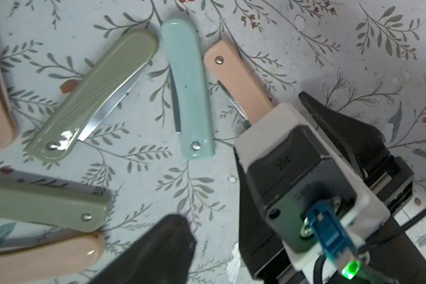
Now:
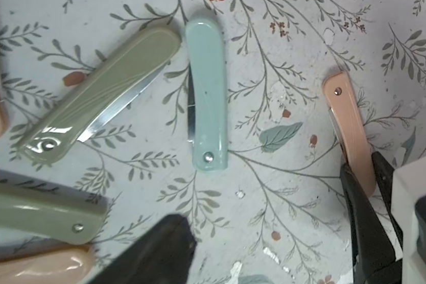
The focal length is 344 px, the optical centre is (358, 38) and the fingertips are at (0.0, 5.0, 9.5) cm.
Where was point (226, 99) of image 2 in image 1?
[207, 92]
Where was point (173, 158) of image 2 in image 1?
[165, 150]
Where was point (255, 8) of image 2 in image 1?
[224, 5]
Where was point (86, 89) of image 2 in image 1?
[77, 94]
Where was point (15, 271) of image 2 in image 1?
[38, 257]
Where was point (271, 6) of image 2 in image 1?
[240, 1]
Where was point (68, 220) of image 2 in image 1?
[78, 211]
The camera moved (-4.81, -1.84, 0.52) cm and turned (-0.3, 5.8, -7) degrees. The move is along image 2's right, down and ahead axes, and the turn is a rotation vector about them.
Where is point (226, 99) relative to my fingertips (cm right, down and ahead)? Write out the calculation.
Match in image 1: (207, 92)
Lens distortion: small
Corrected for the turn = (207, 92) rotated by (0.3, -5.8, 7) degrees = (158, 71)
Parallax in x = 158 - 226 = -68 px
Pixels from centre = 158 - 358 = -200 px
Depth = (focal length · move right - pixels from centre · move ahead) / parallax = (344 · (-4.81) - (-200) · 0.52) / (-68) = (-1654.64 - (-104)) / (-68) = -1550.64 / (-68) = 22.8 cm
Right of the camera ≈ -8.7 cm
Down from the camera ≈ 3.8 cm
From the fingertips = (right, down, depth) - fingertips = (-8.7, 3.8, 22.8) - (0.0, 5.0, 9.5) = (-8.7, -1.2, 13.3) cm
If I closed now, would that point be between the fingertips? no
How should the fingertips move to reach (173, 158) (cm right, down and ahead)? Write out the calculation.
Match in image 1: (165, 150)
Lens distortion: small
Corrected for the turn = (165, 150) rotated by (0.3, -5.8, 7) degrees = (103, 127)
Parallax in x = 103 - 173 = -70 px
Pixels from centre = 103 - 358 = -255 px
Depth = (focal length · move right - pixels from centre · move ahead) / parallax = (344 · (-4.81) - (-255) · 0.52) / (-70) = (-1654.64 - (-132.6)) / (-70) = -1522.04 / (-70) = 21.7 cm
Right of the camera ≈ -11.6 cm
Down from the camera ≈ 7.1 cm
From the fingertips = (right, down, depth) - fingertips = (-11.6, 7.1, 21.7) - (0.0, 5.0, 9.5) = (-11.6, 2.1, 12.2) cm
If I closed now, would that point be between the fingertips? no
